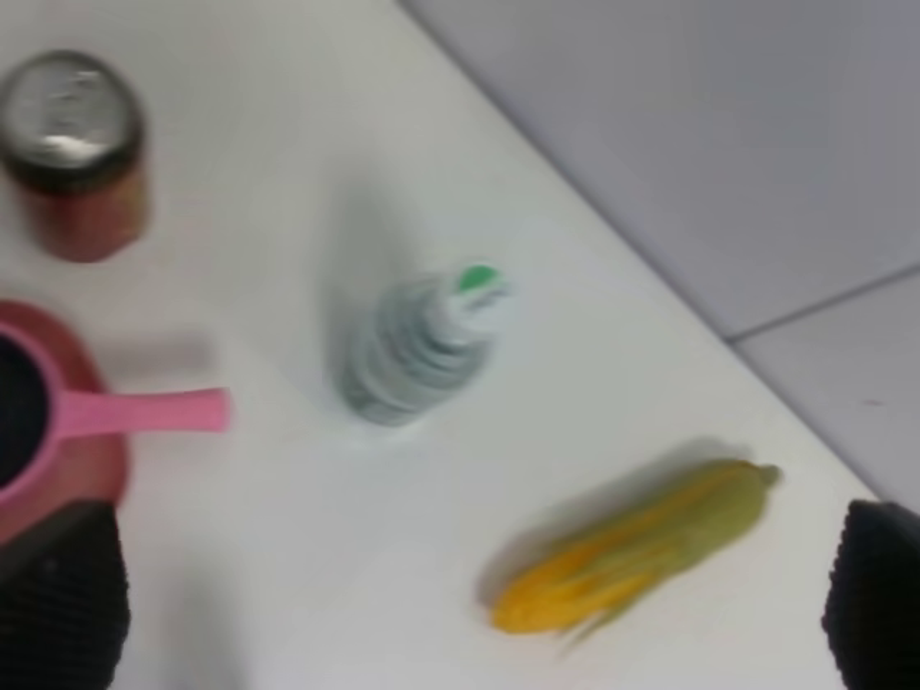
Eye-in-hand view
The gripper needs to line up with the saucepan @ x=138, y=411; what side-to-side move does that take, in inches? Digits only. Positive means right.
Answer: -5.1
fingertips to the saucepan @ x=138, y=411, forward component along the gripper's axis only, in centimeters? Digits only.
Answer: 23.0
